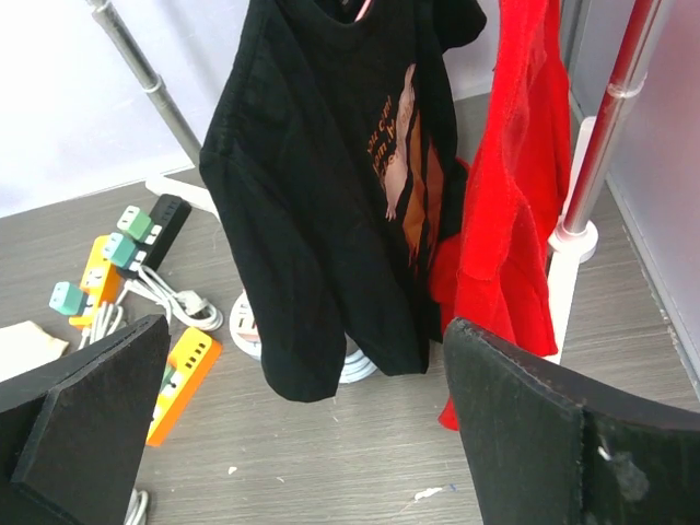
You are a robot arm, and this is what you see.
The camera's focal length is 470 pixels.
I want to know how far the point at column 374, row 354 is from the camera.
about 46.2 centimeters
I want to know how far the point at column 364, row 224 is from the camera.
about 37.3 centimeters
I want to know how far the point at column 26, row 96 is from the camera.
about 68.3 centimeters
I want to know how far the point at column 174, row 353 is from the camera.
about 62.0 centimeters
I want to know how far the point at column 195, row 174 is from the camera.
about 81.8 centimeters
I want to know how far the point at column 469, row 410 is from the camera.
about 12.8 centimeters
Estimate the camera's range to the point at column 590, row 209.
about 47.2 centimeters
What's the spatial distance between the point at column 364, row 224 and the point at column 469, row 410?
about 25.5 centimeters
